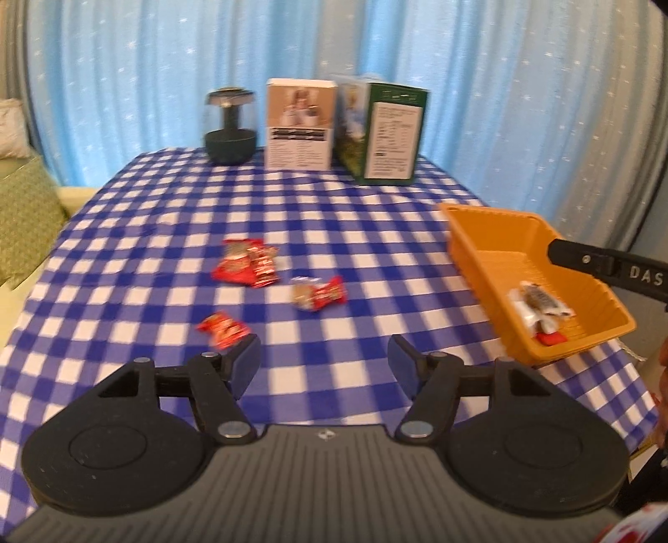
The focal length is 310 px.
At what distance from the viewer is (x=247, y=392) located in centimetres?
24.0

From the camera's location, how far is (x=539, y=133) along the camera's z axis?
0.74 meters

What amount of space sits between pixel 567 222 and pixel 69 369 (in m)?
1.45

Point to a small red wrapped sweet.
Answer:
(223,329)

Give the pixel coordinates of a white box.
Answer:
[301, 125]

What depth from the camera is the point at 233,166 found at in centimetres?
61.7

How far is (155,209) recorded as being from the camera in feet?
1.48

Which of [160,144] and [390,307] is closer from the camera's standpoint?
[390,307]

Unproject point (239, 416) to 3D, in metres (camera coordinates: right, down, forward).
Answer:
(-0.020, 0.035, 0.065)

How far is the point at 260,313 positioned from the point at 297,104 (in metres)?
0.43

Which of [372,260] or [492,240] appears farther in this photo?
[492,240]

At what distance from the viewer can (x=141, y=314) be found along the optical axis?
0.29 m

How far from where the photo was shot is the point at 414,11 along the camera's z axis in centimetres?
59.1

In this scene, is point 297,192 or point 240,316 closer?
point 240,316

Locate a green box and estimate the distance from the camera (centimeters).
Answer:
[388,136], 53.3 centimeters

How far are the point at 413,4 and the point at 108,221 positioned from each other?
2.816ft

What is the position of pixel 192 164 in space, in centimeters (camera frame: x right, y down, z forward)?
(-29.5, -22.2, 62.3)

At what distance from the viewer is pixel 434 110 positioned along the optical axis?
30.06 inches

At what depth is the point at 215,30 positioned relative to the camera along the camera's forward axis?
664 millimetres

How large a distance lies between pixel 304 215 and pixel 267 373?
270 millimetres

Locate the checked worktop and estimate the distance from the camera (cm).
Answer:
[138,234], 39.6 cm
